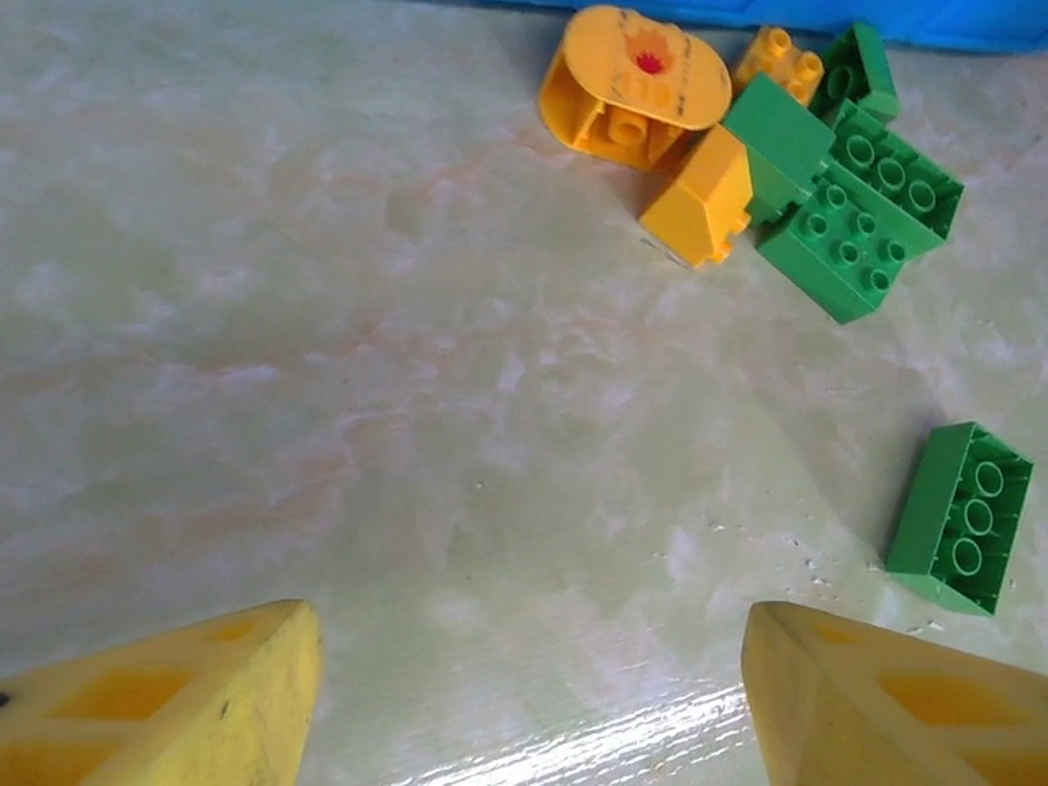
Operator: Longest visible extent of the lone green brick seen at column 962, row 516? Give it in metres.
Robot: 0.060m.
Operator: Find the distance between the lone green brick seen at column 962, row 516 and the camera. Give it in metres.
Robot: 0.232m.
